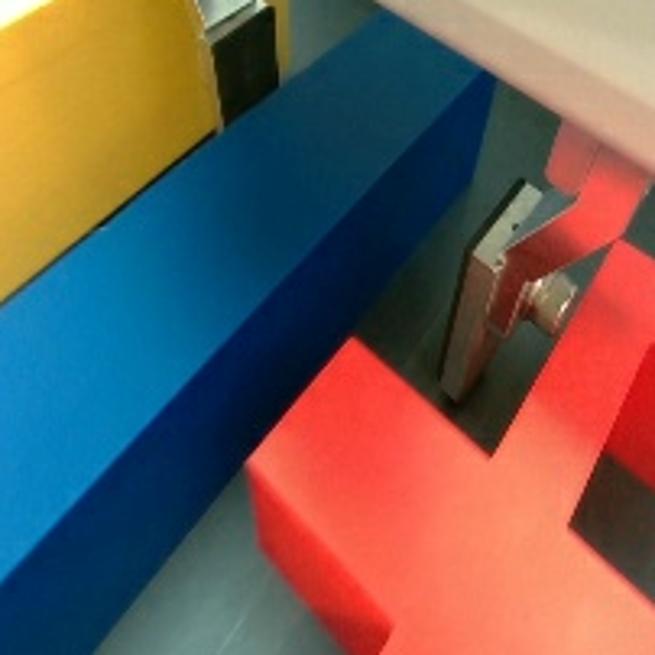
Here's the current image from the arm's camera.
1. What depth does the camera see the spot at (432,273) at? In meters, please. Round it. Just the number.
0.16
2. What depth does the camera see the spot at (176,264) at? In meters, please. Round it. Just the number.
0.10
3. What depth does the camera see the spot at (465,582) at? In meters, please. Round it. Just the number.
0.08
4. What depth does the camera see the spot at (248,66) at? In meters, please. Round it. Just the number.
0.16
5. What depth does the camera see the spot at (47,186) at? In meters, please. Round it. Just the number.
0.14
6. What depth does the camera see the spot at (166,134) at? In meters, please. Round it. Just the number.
0.17
